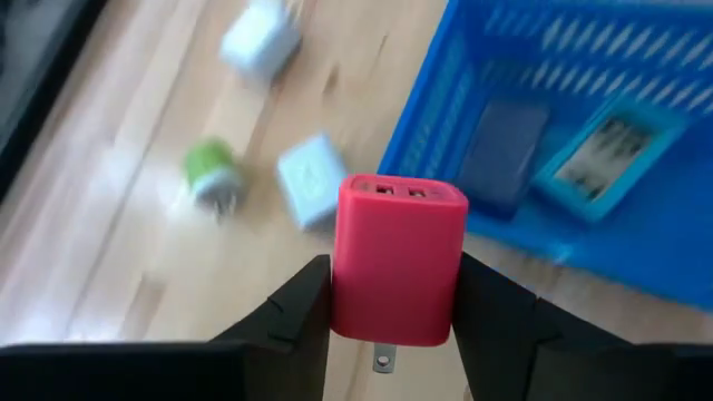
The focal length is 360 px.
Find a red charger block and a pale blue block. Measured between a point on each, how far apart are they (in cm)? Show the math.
Red charger block: at (398, 258), depth: about 8.7 cm
Pale blue block: at (310, 191), depth: about 19.9 cm
Offset in the image plane: about 4.2 cm
Depth offset = 19.9 - 8.7 = 11.2 cm
Straight-line distance = sqrt(offset in the image plane^2 + depth offset^2) = sqrt(4.2^2 + 11.2^2) = 12.0 cm
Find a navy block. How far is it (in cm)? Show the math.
Pixel: (504, 155)
Edge pixels: (481, 210), (521, 104)
Span in pixels = sqrt((521 - 481)^2 + (210 - 104)^2) = 113 px
Physical span: about 6.0 cm
Depth = focal length * physical span / span in pixels = 360 * 6.0 / 113 = 19.1 cm
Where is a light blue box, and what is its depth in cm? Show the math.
Pixel: (608, 150)
Edge pixels: (561, 204), (656, 106)
Span in pixels = sqrt((656 - 561)^2 + (204 - 106)^2) = 136 px
Physical span: about 6.7 cm
Depth = focal length * physical span / span in pixels = 360 * 6.7 / 136 = 17.7 cm
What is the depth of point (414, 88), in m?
0.160
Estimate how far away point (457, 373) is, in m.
0.177
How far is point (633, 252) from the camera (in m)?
0.165
